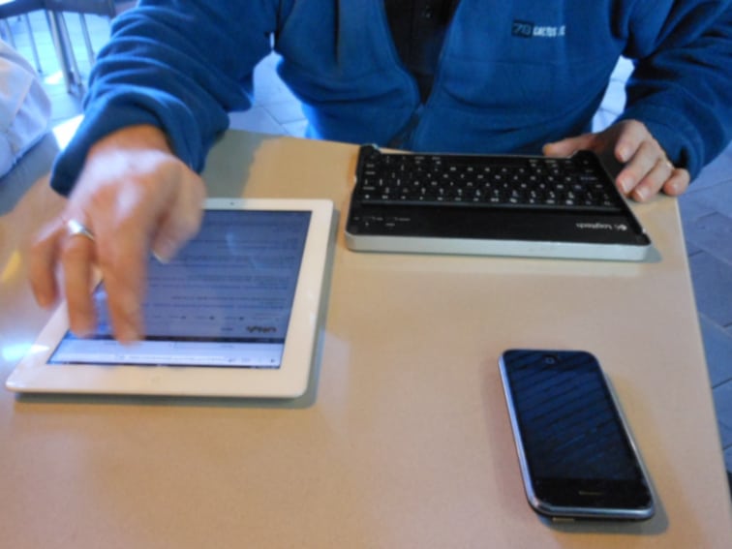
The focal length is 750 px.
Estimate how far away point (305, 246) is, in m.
0.567
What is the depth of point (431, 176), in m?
0.625
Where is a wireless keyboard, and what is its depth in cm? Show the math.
Pixel: (491, 206)
Endpoints: (351, 198), (639, 224)
Apparent size = sqrt((639 - 351)^2 + (224 - 198)^2) = 289 px
Real size: about 22.9 cm
Distance from the camera = focal length * real size / apparent size = 750 * 22.9 / 289 = 59.4 cm
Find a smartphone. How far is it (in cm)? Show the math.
Pixel: (573, 439)
Endpoints: (525, 350), (616, 518)
Apparent size = sqrt((616 - 525)^2 + (518 - 350)^2) = 191 px
Real size: about 11.2 cm
Distance from the camera = focal length * real size / apparent size = 750 * 11.2 / 191 = 44.0 cm
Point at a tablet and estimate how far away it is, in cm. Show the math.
Pixel: (206, 315)
Endpoints: (15, 390), (328, 248)
Apparent size = sqrt((328 - 15)^2 + (390 - 248)^2) = 344 px
Real size: about 23.5 cm
Distance from the camera = focal length * real size / apparent size = 750 * 23.5 / 344 = 51.2 cm
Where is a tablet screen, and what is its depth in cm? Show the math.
Pixel: (211, 297)
Endpoints: (50, 363), (306, 237)
Apparent size = sqrt((306 - 50)^2 + (363 - 237)^2) = 285 px
Real size: about 20.0 cm
Distance from the camera = focal length * real size / apparent size = 750 * 20.0 / 285 = 52.6 cm
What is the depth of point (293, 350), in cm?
48.6
